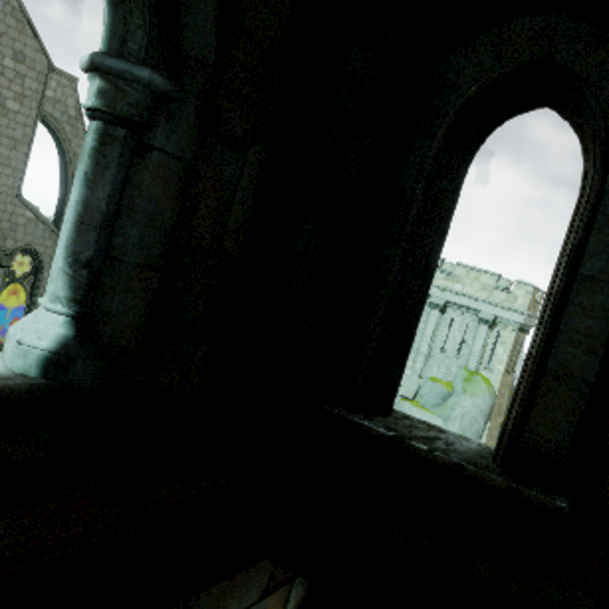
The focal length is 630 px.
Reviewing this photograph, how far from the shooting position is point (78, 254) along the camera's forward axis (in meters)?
2.52

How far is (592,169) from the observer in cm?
286

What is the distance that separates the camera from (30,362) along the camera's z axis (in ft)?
8.12

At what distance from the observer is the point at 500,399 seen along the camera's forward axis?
36180 millimetres

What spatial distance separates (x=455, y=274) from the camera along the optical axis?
36649mm

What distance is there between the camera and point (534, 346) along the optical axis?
9.72 ft

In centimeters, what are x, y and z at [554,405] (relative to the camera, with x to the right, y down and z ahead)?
(116, 47, 277)

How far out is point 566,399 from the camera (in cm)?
274

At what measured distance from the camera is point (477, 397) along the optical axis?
34.5 meters

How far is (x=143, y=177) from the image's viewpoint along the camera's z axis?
255cm

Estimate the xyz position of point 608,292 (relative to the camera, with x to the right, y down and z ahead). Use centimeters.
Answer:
(137, -5, 269)
